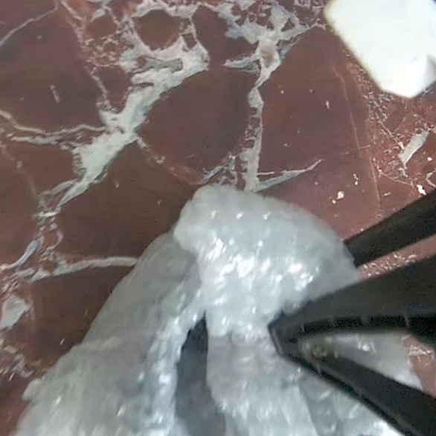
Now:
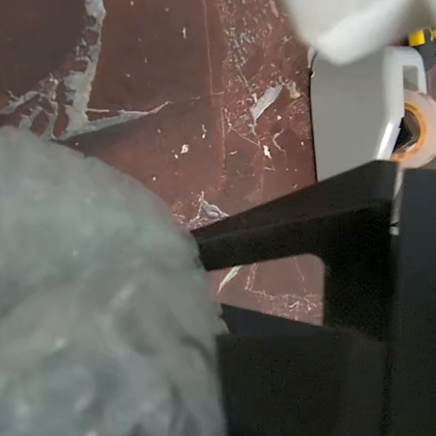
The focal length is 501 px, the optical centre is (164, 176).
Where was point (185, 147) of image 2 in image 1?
[341, 194]
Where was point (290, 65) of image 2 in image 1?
[434, 112]
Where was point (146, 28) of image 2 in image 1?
[295, 108]
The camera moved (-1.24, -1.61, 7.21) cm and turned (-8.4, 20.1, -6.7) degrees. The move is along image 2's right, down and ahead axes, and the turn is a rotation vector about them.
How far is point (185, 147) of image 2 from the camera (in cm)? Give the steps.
Same point in image 1: (341, 194)
Lens distortion: small
With the camera's turn undone = (341, 194) rotated by (8.4, -20.1, 6.7) degrees = (160, 130)
Shift in x = 160 − 185 = -25 px
Pixels from centre = 160 − 164 = -4 px
Depth = (focal length × move right − pixels from centre × move ahead) ÷ shift = (501 × (-1.24) − (-4) × 7.21) ÷ (-25) = (-621.24 − (-28.84)) ÷ (-25) = -592.4 ÷ (-25) = 23.7 cm
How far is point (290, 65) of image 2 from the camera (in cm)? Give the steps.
Same point in image 1: (434, 112)
Lens distortion: small, but non-square pixels can throw off triangulation
Estimated depth ≈ 29.8 cm
